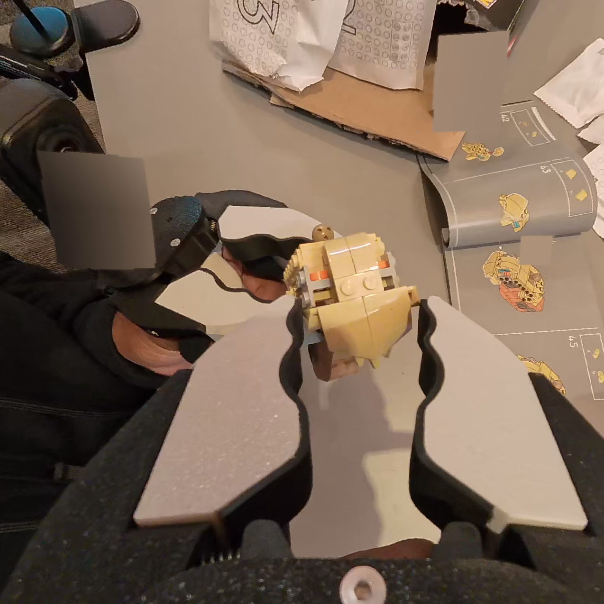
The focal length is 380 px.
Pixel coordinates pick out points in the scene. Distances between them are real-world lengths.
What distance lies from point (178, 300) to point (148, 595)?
0.557 feet

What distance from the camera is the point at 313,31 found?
366 millimetres

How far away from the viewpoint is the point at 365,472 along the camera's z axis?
286 mm

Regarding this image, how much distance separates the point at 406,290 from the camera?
0.131m

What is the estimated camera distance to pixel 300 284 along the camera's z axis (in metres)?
0.148

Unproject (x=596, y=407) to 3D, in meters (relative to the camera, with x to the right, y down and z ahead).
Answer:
(0.238, 0.086, 0.268)

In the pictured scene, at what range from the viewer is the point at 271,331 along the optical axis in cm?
10.8

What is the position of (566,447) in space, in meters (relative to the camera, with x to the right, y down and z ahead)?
(0.052, 0.029, 0.065)

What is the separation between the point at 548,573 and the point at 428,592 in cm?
1.9

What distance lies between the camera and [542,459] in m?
0.063

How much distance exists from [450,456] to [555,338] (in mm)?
292

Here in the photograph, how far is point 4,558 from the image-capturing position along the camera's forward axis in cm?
21.6

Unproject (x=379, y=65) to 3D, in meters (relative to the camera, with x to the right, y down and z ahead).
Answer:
(0.080, -0.227, 0.381)

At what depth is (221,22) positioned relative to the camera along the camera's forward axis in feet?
1.317

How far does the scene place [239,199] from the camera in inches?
9.61
